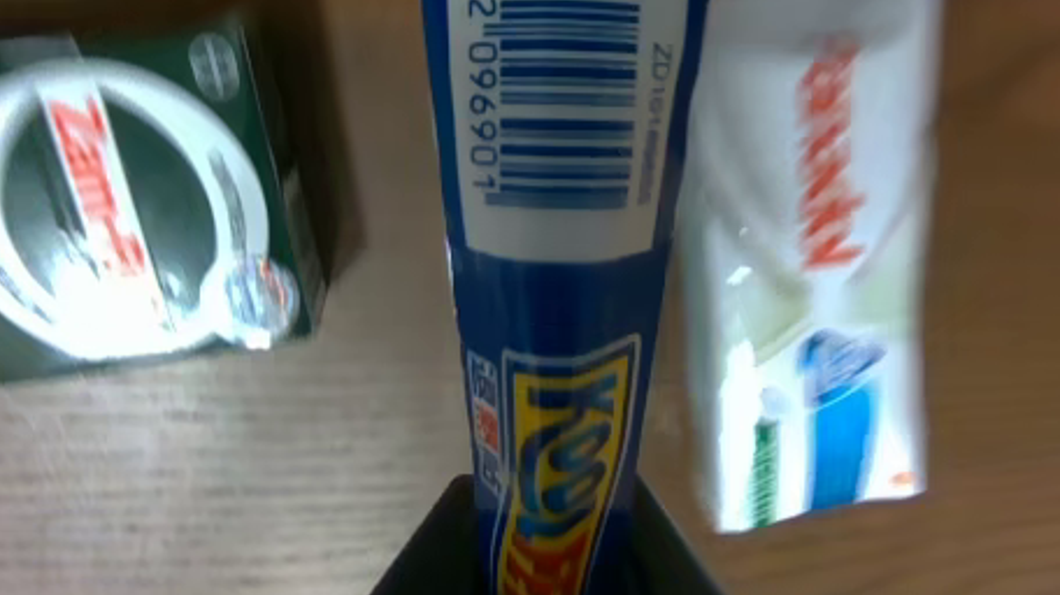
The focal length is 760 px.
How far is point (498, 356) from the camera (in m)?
0.067
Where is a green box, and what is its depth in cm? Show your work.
Location: (96, 163)
Edges: (61, 38), (137, 359)
Span in pixels = sqrt((137 - 61)^2 + (359 - 38)^2) = 330 px
Actual span: about 6.1 cm
Distance from the camera = focal length * actual span / span in pixels = 760 * 6.1 / 330 = 14.0 cm
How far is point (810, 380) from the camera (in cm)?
16.3
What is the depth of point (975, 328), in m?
0.204
